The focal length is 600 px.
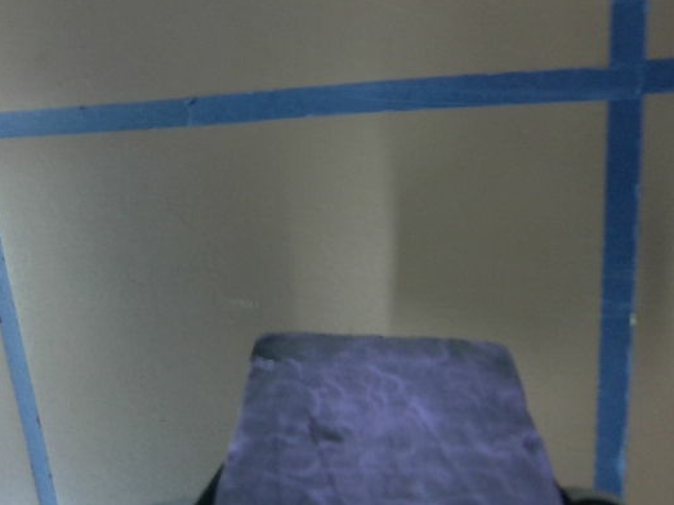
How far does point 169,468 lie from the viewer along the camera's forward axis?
13.2 centimetres

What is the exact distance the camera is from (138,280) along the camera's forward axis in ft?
0.77

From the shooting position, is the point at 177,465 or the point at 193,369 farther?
the point at 193,369

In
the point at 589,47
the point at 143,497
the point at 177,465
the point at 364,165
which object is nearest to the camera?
the point at 177,465

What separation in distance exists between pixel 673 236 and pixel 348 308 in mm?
109

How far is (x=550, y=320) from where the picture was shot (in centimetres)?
20.5

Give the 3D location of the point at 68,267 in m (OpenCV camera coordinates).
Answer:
(-0.109, 0.006, 0.241)

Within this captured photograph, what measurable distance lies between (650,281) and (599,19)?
8.4 centimetres

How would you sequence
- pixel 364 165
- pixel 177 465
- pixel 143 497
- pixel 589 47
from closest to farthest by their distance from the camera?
pixel 177 465 → pixel 589 47 → pixel 364 165 → pixel 143 497

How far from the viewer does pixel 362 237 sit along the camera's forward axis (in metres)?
0.21

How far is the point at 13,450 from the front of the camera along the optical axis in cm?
27.8

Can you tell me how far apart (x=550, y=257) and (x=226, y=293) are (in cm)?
11.8

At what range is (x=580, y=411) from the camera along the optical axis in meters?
0.21

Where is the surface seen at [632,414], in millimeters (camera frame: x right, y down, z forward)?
(102, 56, 208)

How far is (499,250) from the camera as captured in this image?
0.662 ft

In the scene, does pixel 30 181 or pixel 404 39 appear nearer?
pixel 404 39

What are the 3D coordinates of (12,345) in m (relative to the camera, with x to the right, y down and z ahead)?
(-0.142, 0.041, 0.259)

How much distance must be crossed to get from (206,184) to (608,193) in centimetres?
13.7

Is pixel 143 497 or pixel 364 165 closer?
pixel 364 165

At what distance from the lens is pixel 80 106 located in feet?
0.72

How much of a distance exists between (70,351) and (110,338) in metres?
0.02

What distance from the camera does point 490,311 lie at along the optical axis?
8.21 inches

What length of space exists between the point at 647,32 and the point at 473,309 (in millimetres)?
102
